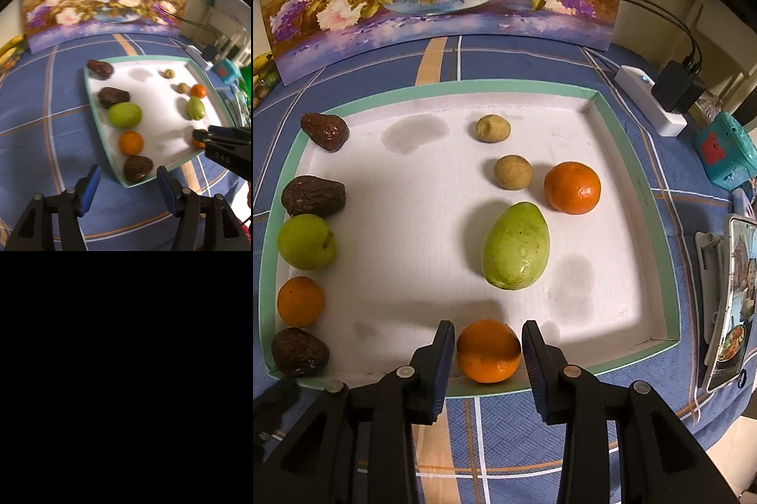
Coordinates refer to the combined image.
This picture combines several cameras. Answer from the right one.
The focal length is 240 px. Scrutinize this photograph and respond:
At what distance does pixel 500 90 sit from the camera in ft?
0.590

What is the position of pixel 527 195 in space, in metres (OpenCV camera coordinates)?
(0.016, -0.041, 0.169)

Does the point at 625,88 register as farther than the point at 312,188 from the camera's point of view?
Yes

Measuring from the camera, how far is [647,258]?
15.9cm

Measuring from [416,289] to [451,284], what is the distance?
0.076 ft

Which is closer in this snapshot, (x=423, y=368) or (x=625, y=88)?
(x=423, y=368)

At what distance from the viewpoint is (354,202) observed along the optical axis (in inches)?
6.07

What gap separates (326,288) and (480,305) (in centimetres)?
11.4

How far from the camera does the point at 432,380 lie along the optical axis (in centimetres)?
7.1

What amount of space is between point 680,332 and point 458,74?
1.004 ft

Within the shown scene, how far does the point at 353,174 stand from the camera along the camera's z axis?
0.527ft

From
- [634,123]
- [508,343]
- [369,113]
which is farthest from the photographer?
[634,123]

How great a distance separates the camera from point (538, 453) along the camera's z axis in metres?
0.117

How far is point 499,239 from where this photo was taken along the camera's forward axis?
0.123 meters

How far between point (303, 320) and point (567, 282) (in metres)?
0.177

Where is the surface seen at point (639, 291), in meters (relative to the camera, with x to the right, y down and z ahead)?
(0.103, 0.028, 0.159)

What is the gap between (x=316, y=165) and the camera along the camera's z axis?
0.160m
